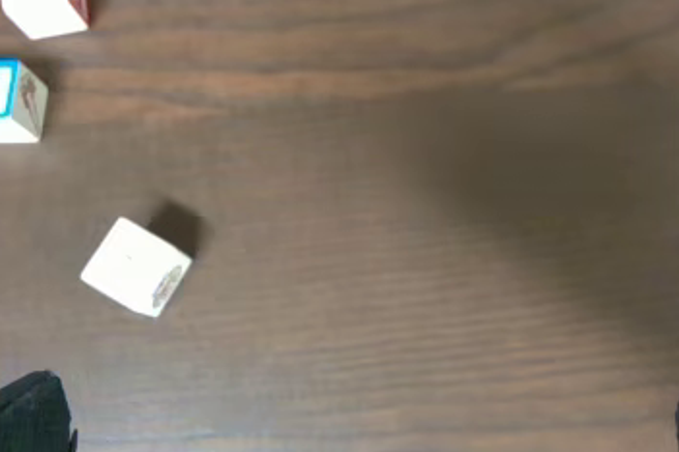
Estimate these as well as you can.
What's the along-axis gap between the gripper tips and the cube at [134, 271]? Roughly 6.0 in.
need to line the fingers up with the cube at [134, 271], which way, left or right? Left.
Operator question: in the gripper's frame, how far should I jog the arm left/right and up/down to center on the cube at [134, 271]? 3.8 in to the left / 2.7 in down.
